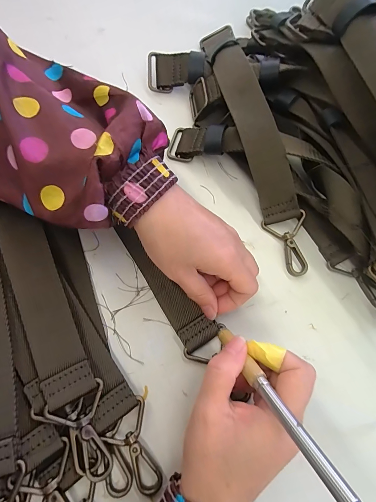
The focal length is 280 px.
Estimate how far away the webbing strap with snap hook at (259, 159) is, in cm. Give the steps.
Edges: (219, 28), (303, 275)
Physical span ≈ 26.6 cm
Apparent span = sqrt((303 - 219)^2 + (275 - 28)^2) = 261 px
Depth = focal length * physical span / apparent span = 280 * 26.6 / 261 = 28.5 cm
